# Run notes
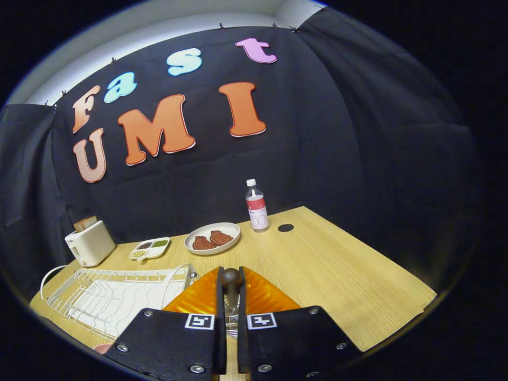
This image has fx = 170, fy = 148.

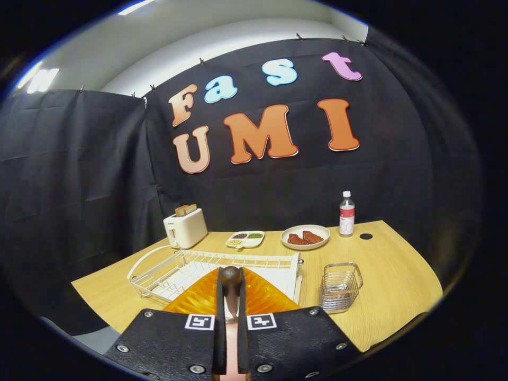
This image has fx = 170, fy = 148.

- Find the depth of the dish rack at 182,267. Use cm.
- around 51 cm
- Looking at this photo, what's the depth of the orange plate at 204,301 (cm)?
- around 8 cm
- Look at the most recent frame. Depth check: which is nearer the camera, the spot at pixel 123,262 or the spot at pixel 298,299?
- the spot at pixel 298,299
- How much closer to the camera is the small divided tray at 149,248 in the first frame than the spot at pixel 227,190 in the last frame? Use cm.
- 46 cm
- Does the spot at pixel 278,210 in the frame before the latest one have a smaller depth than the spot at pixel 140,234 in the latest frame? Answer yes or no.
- yes
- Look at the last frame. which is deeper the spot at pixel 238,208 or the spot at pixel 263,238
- the spot at pixel 238,208
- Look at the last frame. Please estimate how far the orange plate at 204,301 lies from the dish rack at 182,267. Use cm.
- around 53 cm
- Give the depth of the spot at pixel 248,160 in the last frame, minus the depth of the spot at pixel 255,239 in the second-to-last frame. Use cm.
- 39 cm
